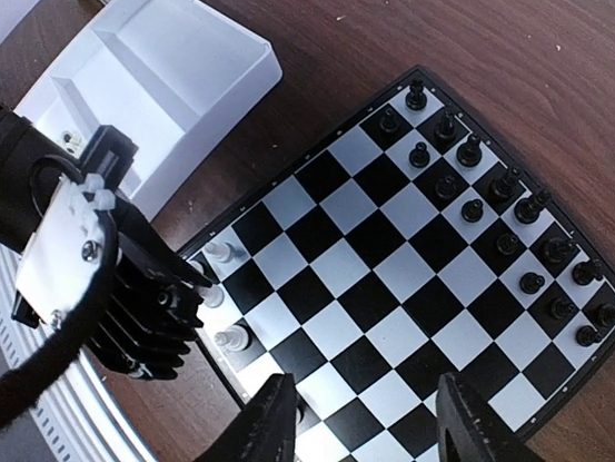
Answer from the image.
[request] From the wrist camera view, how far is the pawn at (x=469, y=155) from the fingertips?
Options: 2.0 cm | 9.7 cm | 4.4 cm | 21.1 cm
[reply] 21.1 cm
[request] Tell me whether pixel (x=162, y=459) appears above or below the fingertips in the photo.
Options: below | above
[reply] below
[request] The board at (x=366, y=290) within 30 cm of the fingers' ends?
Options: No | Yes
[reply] Yes
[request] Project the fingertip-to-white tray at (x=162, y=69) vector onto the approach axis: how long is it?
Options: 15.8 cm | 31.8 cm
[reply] 31.8 cm
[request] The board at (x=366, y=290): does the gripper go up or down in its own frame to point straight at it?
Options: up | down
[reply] down
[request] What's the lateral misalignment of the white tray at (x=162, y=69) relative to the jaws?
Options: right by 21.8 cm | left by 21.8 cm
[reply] left by 21.8 cm
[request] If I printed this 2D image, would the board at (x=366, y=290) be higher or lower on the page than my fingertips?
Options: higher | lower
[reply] higher
